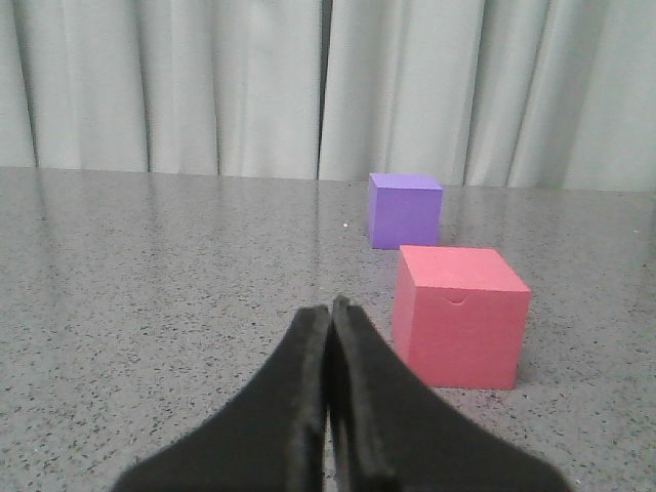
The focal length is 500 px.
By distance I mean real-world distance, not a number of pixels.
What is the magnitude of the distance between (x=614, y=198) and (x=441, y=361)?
0.555 meters

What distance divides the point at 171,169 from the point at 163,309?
42.6 cm

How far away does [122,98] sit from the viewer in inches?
27.14

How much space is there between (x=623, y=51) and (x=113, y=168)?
730mm

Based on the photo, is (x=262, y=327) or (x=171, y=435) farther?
(x=262, y=327)

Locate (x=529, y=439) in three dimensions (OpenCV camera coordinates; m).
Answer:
(0.096, 0.103, 0.243)

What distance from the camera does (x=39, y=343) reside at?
0.303 meters

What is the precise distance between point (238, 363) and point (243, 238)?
0.211 metres

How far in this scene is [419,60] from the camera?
0.676m

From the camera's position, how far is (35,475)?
0.691 feet

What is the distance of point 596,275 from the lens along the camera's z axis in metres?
0.438

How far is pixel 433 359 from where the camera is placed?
0.896 feet

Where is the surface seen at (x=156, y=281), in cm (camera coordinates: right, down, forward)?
(-13.3, 4.5, 38.9)

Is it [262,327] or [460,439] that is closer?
[460,439]

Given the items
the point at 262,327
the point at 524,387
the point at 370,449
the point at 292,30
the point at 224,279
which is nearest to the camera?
the point at 370,449

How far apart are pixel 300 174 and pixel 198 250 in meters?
0.306

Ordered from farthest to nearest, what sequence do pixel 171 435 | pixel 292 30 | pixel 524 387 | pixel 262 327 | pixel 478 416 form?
1. pixel 292 30
2. pixel 262 327
3. pixel 524 387
4. pixel 478 416
5. pixel 171 435

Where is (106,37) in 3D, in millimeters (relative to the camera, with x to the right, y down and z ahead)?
(-291, -243, 663)

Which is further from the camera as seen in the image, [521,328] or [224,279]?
[224,279]

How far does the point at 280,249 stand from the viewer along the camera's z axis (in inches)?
18.23

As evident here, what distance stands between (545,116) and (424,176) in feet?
0.997

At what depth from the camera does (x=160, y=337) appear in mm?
314

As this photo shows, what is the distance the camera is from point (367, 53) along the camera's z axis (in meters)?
0.685
